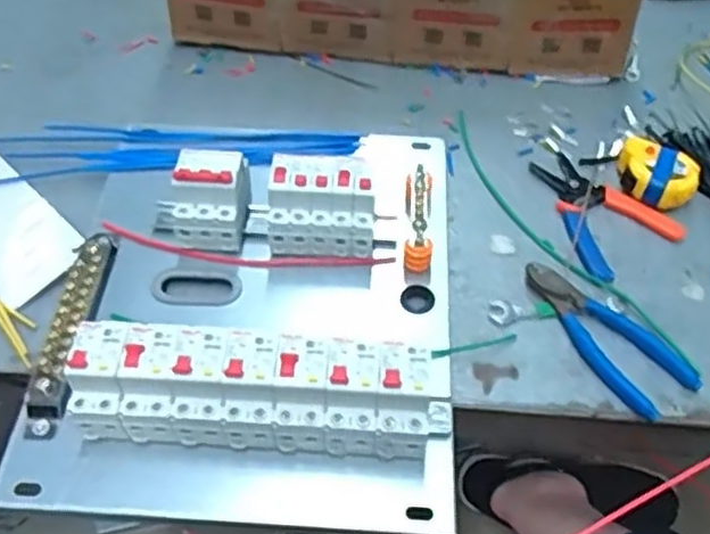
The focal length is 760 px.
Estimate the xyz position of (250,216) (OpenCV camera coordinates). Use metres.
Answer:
(-0.097, -0.047, 0.714)

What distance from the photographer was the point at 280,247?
67.3 centimetres

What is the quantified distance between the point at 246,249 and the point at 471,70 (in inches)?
14.74

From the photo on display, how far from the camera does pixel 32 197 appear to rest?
2.404 ft

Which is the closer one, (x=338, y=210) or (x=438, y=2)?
(x=338, y=210)

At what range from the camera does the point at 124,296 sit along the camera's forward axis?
0.65 metres

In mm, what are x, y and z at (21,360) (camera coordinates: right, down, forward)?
(-276, 77, 633)

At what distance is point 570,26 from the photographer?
2.731 feet

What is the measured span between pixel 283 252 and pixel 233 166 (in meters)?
0.09

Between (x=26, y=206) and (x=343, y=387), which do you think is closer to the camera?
(x=343, y=387)

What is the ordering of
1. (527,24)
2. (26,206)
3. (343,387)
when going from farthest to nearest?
(527,24)
(26,206)
(343,387)

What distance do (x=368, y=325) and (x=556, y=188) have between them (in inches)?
10.09

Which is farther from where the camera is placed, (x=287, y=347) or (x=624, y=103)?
(x=624, y=103)

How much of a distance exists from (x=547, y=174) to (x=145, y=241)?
40.2 centimetres

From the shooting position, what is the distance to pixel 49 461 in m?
0.56

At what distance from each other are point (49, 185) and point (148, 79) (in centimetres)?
20.1

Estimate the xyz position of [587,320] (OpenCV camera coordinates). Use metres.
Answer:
(0.202, 0.046, 0.664)

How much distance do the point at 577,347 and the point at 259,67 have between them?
49.1 cm

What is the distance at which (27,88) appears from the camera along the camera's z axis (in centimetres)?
85.8

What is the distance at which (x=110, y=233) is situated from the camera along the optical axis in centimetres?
68.7

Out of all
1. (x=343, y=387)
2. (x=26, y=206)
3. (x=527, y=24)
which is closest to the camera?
(x=343, y=387)

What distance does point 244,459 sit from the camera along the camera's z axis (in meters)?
0.57

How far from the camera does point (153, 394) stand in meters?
0.53
